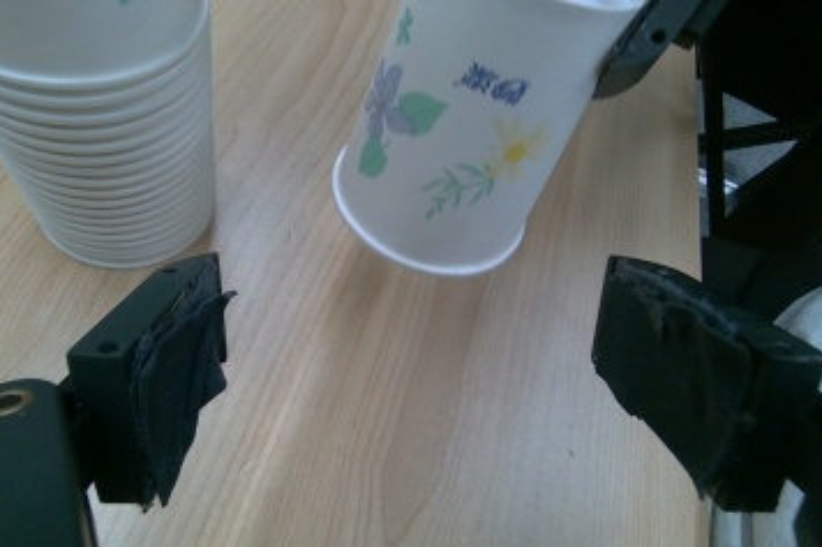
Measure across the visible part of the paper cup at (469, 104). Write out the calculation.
Actual size ≈ 5.3 cm
Edge pixels: (382, 60), (559, 151)
Size in pixels = √((559 − 382)² + (151 − 60)²) = 199 px
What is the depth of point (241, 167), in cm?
23.7
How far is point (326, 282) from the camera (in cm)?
21.9
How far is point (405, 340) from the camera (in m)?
0.21
